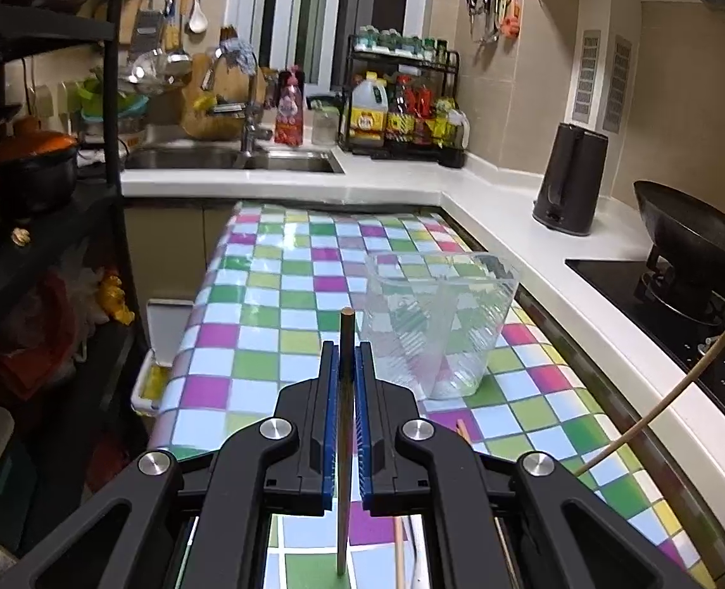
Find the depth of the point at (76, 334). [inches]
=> Around 29.1 inches.
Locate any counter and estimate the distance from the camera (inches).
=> (284, 280), 22.8 inches
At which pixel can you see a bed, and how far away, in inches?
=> Not in frame.
